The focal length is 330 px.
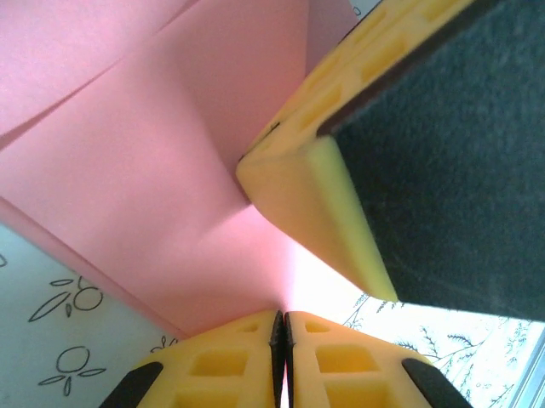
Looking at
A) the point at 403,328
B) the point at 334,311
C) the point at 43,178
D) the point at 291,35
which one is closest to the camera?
the point at 43,178

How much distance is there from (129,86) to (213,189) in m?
0.028

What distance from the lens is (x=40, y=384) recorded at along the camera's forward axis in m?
0.065

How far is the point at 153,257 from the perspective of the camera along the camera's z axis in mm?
73

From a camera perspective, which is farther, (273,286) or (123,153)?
(273,286)

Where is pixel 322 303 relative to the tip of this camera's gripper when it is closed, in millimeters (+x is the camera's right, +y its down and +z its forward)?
(13, -4, 9)

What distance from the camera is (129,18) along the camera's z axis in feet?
0.212

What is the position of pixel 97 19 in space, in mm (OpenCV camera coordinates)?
(-34, -35, 62)

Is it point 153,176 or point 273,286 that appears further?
point 273,286

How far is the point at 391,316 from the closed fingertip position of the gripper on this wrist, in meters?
0.052

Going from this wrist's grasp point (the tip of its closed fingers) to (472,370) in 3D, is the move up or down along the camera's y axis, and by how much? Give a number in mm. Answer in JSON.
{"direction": "down", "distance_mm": 49}

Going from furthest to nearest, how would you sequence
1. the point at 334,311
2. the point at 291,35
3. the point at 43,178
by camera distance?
the point at 334,311
the point at 291,35
the point at 43,178

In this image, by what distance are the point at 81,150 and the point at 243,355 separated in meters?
0.052

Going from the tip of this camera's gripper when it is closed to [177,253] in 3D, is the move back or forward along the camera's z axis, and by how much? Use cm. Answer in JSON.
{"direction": "back", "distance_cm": 1.7}

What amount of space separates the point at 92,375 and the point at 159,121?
5.6cm

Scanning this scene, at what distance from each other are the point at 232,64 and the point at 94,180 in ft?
0.132

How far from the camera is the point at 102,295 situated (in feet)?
0.225

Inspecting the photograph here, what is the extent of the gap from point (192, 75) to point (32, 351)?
0.064m

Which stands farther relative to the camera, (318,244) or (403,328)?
(403,328)

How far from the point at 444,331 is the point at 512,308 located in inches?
4.22

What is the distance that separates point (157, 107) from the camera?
0.070 metres

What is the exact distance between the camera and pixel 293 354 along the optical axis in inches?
2.57

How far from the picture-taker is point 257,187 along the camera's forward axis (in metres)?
0.069

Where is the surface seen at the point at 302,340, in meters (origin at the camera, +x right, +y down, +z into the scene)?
(0.006, 0.029, 0.071)

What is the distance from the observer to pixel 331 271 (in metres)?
0.103

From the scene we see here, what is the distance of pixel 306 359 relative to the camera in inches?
2.51

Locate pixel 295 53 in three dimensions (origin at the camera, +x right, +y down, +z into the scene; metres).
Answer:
(0.005, -0.039, 0.086)
